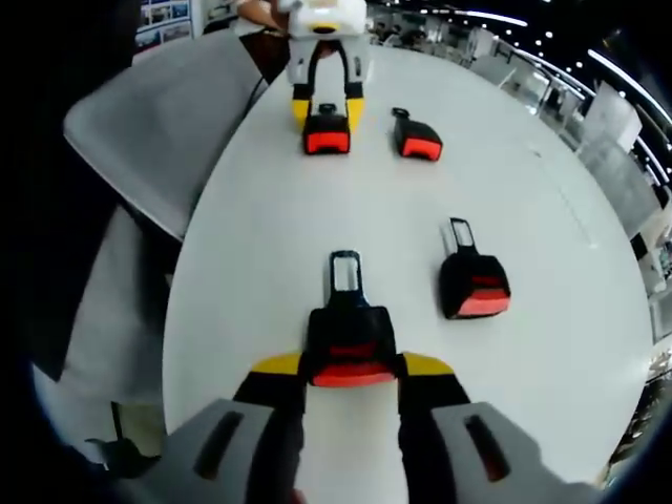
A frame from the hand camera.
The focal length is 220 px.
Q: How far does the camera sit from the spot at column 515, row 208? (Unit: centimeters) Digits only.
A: 21.6
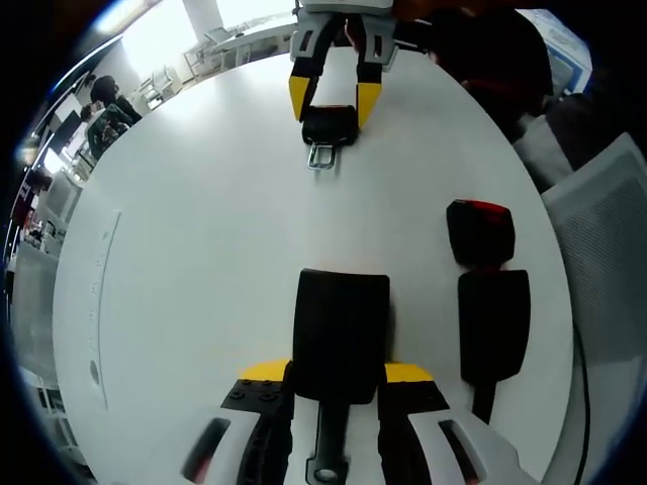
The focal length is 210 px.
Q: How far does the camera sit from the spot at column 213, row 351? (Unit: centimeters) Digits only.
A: 13.5
